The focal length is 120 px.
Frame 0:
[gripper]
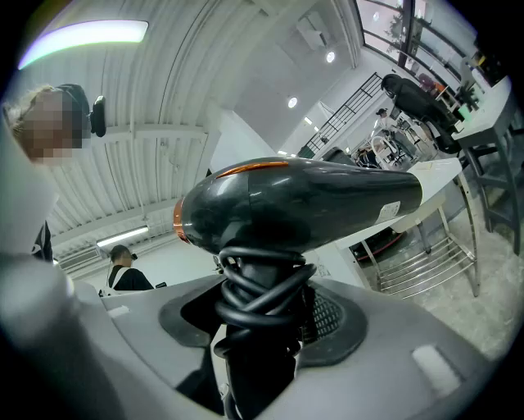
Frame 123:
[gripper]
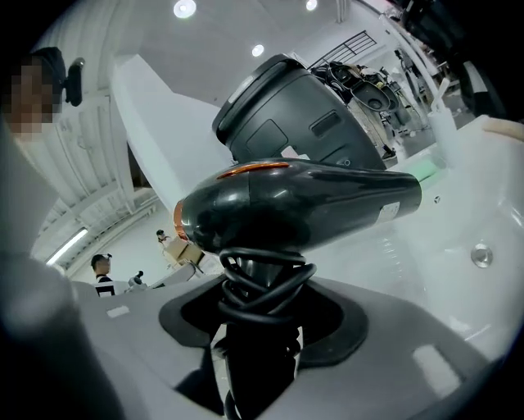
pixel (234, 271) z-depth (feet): 0.3
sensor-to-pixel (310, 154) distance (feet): 1.4
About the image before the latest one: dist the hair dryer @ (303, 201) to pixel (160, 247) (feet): 14.7
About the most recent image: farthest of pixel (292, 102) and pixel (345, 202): pixel (292, 102)
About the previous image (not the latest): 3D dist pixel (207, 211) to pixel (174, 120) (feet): 6.6
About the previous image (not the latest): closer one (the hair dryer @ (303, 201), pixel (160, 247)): hair dryer @ (303, 201)
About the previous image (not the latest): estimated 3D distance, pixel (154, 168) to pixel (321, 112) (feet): 21.4
